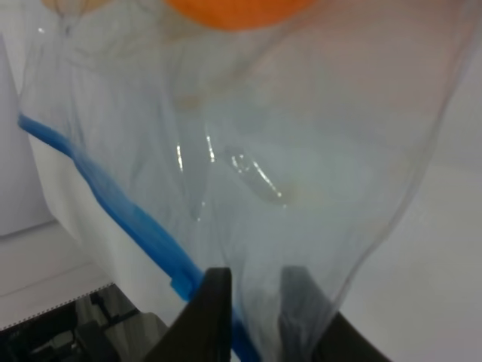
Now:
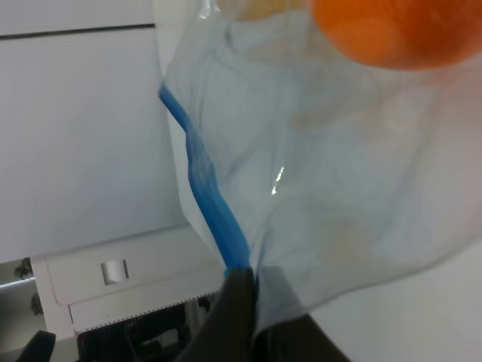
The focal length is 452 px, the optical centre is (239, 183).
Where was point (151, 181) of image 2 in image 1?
[10, 178]
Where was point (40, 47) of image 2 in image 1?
out of view
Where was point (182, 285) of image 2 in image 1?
[64, 285]
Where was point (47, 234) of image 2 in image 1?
out of view
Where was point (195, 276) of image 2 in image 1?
[77, 274]
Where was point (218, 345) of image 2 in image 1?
on the gripper
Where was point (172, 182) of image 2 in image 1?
[35, 177]
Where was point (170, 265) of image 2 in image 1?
[47, 267]
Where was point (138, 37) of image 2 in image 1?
out of view
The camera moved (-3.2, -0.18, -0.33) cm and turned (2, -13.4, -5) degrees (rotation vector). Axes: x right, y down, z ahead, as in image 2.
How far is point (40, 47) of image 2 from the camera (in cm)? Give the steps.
Match in image 1: out of view, so can't triangulate
Estimated depth: about 67.5 cm
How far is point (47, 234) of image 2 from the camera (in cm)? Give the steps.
Match in image 1: out of view, so can't triangulate
Estimated depth: about 80.1 cm
